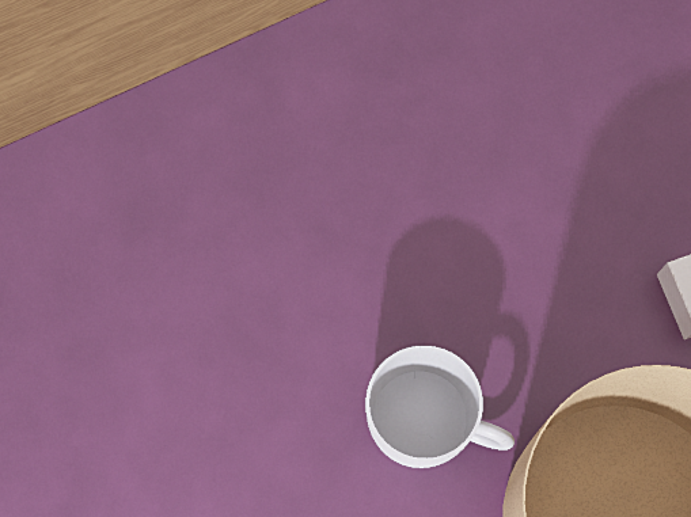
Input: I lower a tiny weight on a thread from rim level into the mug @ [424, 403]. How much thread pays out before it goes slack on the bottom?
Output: 6.8cm
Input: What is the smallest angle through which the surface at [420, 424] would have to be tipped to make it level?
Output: 0°
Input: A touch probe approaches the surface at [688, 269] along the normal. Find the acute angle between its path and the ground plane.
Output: 90°
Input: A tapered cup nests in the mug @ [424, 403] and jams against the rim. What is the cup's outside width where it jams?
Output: 7.4cm
